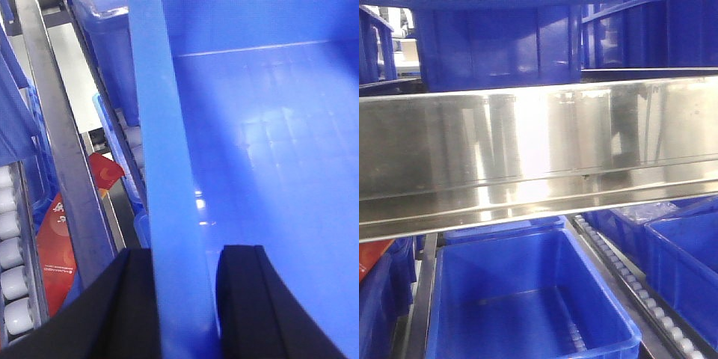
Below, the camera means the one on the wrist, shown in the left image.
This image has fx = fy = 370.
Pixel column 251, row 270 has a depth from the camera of 9.6 centimeters.
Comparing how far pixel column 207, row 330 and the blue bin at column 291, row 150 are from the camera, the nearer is pixel column 207, row 330.
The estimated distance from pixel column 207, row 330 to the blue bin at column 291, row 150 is 24.7 centimeters.
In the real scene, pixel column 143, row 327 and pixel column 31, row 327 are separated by 34.3 centimeters, point to point.
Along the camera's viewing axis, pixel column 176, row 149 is 12.9 centimeters out.
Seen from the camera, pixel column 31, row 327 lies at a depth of 37.8 centimeters.
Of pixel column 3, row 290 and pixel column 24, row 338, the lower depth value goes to pixel column 24, row 338.
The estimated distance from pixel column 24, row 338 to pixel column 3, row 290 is 36.8 centimeters.
